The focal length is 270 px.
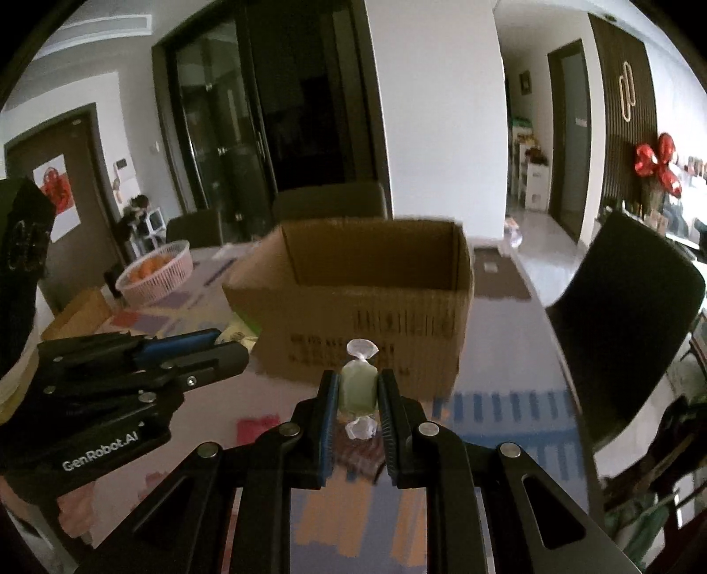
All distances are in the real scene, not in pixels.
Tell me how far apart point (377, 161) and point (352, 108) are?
0.381m

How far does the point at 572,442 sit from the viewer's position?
0.645 feet

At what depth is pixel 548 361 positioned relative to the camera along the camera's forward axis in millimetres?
290

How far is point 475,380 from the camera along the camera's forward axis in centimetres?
29.5

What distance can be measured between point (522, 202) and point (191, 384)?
3871mm

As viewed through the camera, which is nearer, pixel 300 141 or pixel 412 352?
pixel 412 352

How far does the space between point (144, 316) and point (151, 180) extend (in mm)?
1868

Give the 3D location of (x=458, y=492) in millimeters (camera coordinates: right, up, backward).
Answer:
(23, -44, -49)

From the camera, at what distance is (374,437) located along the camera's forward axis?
253 mm

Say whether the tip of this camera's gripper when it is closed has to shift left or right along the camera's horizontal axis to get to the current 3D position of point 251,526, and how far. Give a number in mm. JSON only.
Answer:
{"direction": "left", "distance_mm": 24}

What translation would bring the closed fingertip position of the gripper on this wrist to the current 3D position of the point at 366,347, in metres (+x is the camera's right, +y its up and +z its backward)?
(0.003, 0.015, -0.006)

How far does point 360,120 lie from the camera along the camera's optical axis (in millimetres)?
1234

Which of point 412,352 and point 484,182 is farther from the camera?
point 484,182

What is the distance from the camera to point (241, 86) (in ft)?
3.796

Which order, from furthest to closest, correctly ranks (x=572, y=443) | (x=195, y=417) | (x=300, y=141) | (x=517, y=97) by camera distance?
(x=517, y=97)
(x=300, y=141)
(x=195, y=417)
(x=572, y=443)

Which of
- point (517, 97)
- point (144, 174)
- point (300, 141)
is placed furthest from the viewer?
point (517, 97)

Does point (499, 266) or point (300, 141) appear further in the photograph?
point (300, 141)

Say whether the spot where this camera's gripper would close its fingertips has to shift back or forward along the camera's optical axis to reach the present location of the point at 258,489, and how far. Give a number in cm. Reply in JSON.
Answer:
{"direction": "back", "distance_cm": 7.8}

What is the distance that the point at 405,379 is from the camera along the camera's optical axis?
265 mm

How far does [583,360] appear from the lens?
0.490m

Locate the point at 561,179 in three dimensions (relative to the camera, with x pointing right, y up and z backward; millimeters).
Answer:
(2430, 1493, -2321)

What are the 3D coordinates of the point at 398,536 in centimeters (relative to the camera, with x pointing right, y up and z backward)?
(3.5, -20.1, -17.0)

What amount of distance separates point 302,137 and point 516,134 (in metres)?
3.128

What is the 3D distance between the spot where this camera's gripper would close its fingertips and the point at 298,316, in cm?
12.7

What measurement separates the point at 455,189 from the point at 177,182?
6.194 feet

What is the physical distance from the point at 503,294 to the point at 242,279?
1.303 ft

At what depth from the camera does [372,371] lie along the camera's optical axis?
12.1 centimetres
